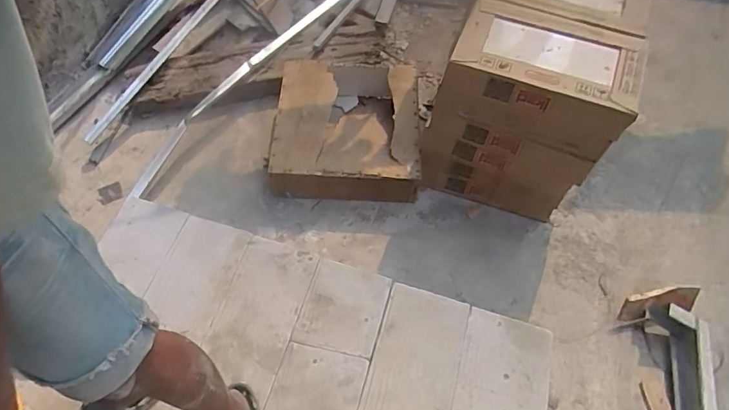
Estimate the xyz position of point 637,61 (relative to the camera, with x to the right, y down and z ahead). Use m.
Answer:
(0.598, -0.317, 1.072)

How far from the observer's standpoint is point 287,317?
1.180 meters

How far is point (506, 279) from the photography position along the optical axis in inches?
52.67

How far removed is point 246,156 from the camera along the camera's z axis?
1.548m

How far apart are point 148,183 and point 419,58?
44.56 inches

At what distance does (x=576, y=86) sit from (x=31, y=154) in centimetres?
103.9

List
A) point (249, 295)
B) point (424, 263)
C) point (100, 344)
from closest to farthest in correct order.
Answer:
1. point (100, 344)
2. point (249, 295)
3. point (424, 263)

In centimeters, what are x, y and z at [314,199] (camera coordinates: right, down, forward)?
(-16.1, -1.8, 147.9)

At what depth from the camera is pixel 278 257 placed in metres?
1.265

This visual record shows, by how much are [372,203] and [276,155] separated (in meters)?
0.330

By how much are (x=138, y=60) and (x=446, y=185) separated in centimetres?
127.0

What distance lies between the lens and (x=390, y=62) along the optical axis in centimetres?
168.2

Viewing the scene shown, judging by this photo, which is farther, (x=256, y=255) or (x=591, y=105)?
(x=256, y=255)

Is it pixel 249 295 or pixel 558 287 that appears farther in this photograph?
pixel 558 287

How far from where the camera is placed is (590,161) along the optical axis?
44.42 inches

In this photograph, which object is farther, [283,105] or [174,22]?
[174,22]

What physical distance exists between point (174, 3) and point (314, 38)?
2.269ft

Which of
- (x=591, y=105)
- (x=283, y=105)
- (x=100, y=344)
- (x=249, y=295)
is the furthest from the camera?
(x=283, y=105)

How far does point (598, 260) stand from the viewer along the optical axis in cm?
138.6

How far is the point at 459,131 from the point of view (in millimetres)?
1242

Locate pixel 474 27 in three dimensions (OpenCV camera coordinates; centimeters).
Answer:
(26.9, -43.9, 116.6)

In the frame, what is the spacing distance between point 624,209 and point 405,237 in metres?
0.679

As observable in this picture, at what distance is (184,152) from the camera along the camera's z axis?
5.182 ft
